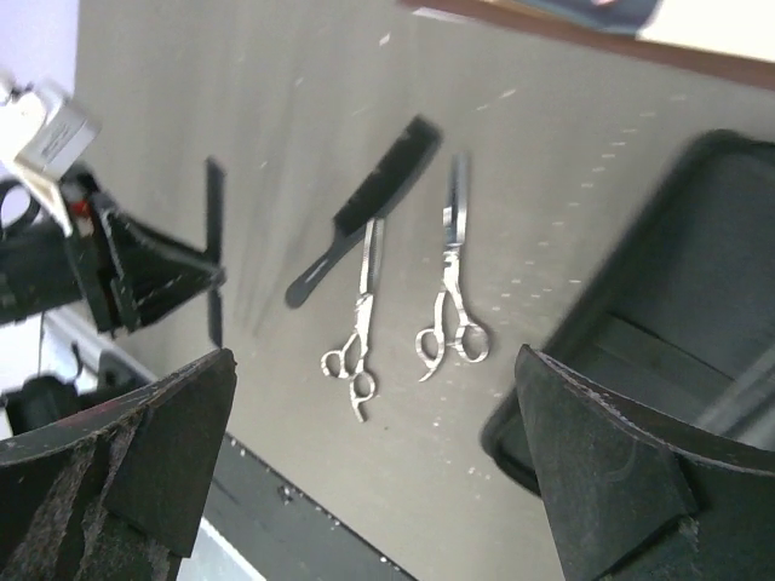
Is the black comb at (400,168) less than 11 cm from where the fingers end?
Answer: No
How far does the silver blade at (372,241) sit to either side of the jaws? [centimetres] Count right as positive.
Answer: -0.8
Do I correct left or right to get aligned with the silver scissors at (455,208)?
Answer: right
